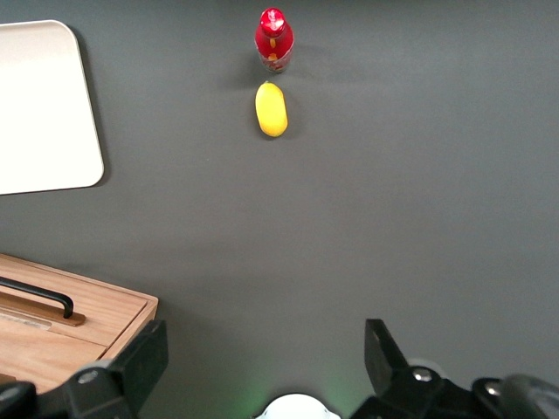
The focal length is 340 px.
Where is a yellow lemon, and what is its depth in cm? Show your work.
Position in the image: (272, 108)
Opposite edges: (266, 81), (275, 137)
Size in pixels = sqrt((275 - 266)^2 + (137 - 81)^2) = 57 px
Real size: about 8.9 cm
Depth = focal length * real size / size in pixels = 340 * 8.9 / 57 = 53.1 cm
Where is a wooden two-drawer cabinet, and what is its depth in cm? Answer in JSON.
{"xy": [61, 324], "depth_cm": 50.3}
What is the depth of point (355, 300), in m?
0.648
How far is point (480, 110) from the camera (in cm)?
57.5
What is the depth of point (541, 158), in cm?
59.4
